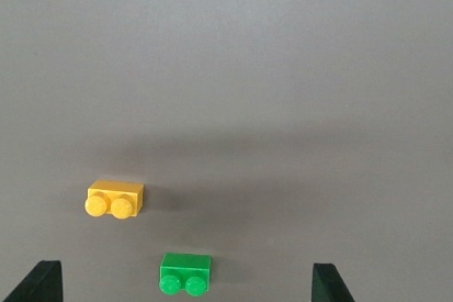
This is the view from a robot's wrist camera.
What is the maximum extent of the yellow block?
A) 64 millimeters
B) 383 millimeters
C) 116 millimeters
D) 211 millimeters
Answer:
A) 64 millimeters
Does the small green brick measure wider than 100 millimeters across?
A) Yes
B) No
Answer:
B) No
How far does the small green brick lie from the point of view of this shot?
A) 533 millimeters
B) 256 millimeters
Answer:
A) 533 millimeters
